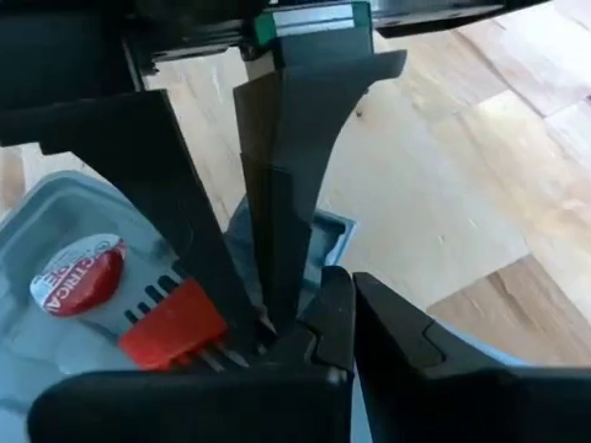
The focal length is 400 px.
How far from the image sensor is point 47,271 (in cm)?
15.7

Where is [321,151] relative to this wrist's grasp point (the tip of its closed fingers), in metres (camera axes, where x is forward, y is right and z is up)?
(0.002, -0.009, 0.038)

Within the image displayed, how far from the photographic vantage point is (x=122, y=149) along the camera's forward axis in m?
0.092

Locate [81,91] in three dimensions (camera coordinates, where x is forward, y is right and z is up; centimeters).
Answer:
(8.8, -4.6, 2.8)

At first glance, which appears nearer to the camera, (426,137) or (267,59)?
(267,59)

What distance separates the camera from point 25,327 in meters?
0.155

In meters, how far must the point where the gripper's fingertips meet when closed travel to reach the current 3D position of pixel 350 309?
0.029

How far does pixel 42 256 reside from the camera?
0.170 meters

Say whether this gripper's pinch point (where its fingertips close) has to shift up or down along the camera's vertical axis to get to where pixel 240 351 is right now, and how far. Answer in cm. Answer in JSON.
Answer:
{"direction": "down", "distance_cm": 2.5}

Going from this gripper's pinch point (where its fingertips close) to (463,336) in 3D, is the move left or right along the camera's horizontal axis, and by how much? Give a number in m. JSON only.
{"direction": "right", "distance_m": 0.038}

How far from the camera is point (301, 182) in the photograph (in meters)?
0.115

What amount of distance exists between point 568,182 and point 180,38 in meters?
0.143

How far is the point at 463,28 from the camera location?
19.6 cm

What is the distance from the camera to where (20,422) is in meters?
0.137

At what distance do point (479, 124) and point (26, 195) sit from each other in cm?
19.6

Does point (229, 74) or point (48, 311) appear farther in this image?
point (229, 74)

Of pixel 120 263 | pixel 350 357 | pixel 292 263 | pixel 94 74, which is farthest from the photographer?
pixel 120 263

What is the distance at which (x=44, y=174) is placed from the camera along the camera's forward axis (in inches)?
7.74

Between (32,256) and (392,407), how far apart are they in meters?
0.161

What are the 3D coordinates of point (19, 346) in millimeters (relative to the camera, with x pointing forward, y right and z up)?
(151, -101, -46)

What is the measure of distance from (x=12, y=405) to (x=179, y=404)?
0.144 m

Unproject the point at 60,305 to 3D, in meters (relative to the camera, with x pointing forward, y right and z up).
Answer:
(0.149, -0.085, -0.031)

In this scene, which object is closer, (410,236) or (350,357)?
(350,357)

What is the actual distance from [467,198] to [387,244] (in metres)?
0.036

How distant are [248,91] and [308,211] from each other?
3.9 centimetres

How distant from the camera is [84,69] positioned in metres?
0.086

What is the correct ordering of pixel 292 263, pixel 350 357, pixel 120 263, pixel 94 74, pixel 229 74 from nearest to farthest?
1. pixel 350 357
2. pixel 94 74
3. pixel 292 263
4. pixel 120 263
5. pixel 229 74
